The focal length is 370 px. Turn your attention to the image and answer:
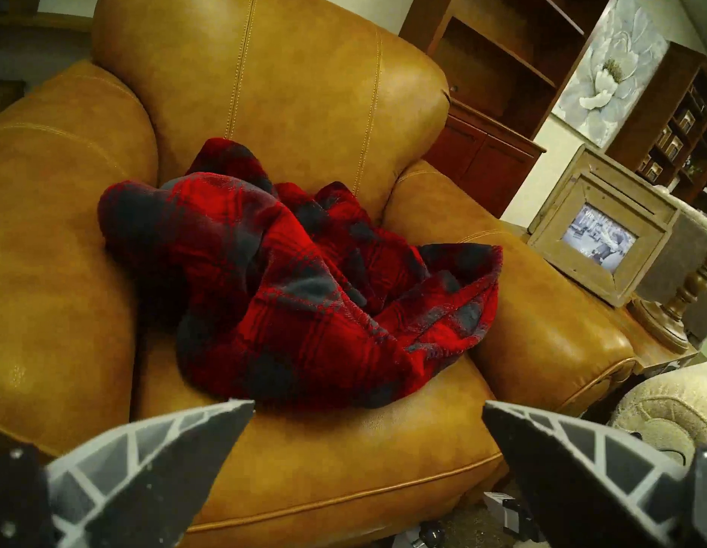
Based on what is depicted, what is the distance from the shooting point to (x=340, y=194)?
728mm

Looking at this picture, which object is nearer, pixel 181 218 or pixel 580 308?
pixel 181 218

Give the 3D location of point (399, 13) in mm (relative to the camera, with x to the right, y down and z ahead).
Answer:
(209, -1235, 1663)

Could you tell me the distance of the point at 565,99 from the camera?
2.32 metres

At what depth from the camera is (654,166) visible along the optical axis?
2.87 metres

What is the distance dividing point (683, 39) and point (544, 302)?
11.232 ft

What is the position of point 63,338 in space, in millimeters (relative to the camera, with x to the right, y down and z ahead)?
(-193, 40, 222)

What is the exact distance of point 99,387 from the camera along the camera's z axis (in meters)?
0.23

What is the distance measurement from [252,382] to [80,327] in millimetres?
160

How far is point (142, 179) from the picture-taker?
1.635 feet

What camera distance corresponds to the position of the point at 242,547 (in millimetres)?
317

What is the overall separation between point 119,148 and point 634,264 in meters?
1.11

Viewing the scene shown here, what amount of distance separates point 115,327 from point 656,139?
3.55 metres

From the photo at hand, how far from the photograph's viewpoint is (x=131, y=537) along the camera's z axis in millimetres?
60

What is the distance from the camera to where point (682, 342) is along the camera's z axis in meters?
0.83

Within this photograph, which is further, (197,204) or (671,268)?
(671,268)

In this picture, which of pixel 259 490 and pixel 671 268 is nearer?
pixel 259 490

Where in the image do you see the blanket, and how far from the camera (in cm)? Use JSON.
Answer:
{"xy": [300, 281], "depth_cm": 34.8}
